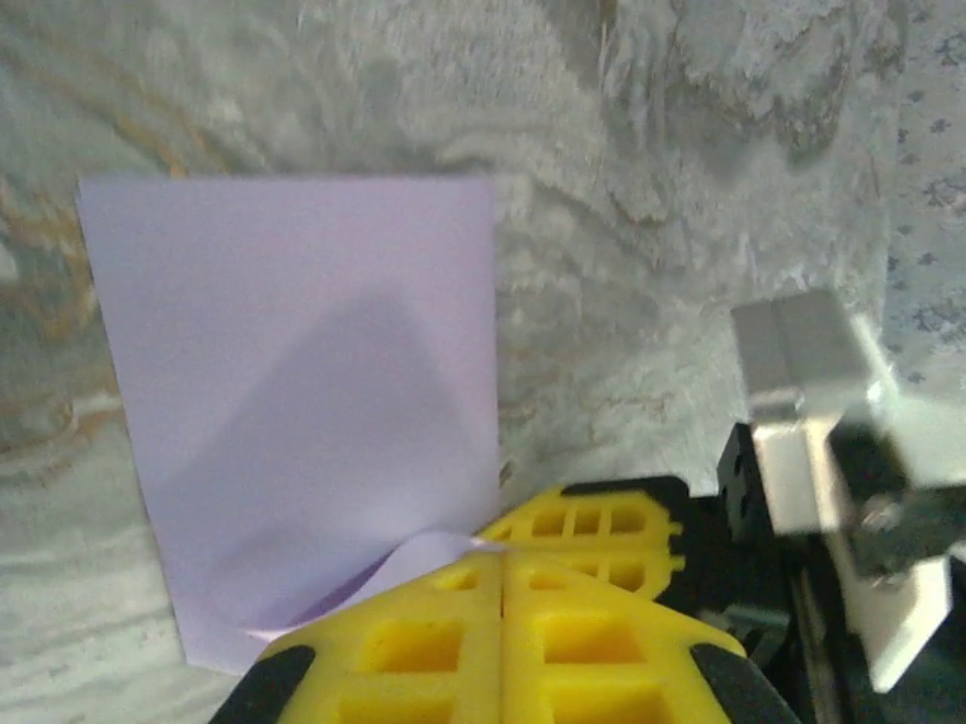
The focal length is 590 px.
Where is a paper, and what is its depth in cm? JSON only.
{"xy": [299, 323], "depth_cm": 14.0}
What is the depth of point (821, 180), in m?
0.363
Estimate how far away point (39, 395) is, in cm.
10.7
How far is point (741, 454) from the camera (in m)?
0.176
